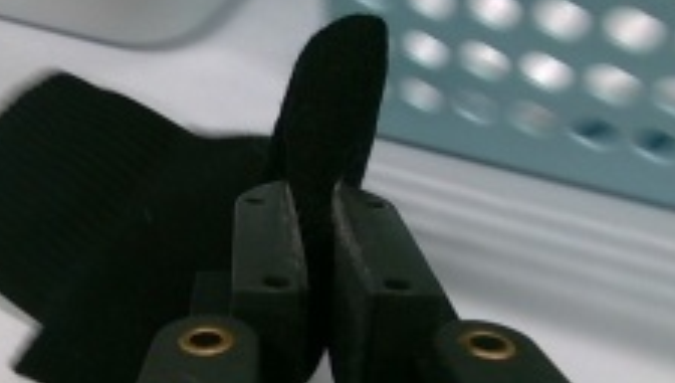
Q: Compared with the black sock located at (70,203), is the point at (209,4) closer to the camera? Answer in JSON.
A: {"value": false}
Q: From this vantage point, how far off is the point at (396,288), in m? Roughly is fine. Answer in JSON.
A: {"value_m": 0.08}
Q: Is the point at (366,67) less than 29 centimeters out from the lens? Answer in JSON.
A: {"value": true}
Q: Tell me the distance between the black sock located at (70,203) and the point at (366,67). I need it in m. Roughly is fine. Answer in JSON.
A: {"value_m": 0.10}
